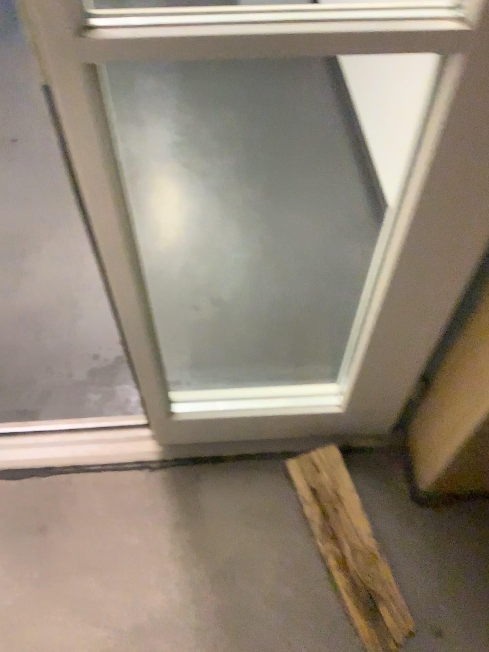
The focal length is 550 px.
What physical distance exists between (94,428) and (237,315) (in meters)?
0.47

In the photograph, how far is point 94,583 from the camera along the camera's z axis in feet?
3.55

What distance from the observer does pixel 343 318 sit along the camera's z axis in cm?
144

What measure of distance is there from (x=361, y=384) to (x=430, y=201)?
0.47 meters

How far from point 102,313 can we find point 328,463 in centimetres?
76

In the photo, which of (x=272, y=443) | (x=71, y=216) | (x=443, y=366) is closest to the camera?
(x=443, y=366)

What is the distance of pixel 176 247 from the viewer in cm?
165

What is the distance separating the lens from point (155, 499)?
1.18 meters

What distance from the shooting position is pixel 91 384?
139 centimetres

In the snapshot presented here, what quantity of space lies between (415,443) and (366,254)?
650mm

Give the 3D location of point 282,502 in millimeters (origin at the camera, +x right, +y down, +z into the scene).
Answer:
(84, 393, 1176)

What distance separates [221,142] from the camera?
6.32 ft

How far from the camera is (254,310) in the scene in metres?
1.49

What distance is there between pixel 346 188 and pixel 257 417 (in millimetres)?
960

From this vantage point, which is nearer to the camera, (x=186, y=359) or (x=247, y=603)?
(x=247, y=603)

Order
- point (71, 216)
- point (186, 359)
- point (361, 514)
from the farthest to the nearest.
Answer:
point (71, 216) → point (186, 359) → point (361, 514)

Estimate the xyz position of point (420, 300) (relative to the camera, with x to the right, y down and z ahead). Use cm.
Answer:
(28, -3, 86)

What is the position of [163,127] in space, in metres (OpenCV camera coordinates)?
(-0.29, -0.68, 1.94)

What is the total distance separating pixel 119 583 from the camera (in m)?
1.08

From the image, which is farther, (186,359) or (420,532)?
(186,359)

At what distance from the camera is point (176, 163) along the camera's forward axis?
1862 millimetres

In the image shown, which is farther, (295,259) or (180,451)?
(295,259)

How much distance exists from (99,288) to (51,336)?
19 cm
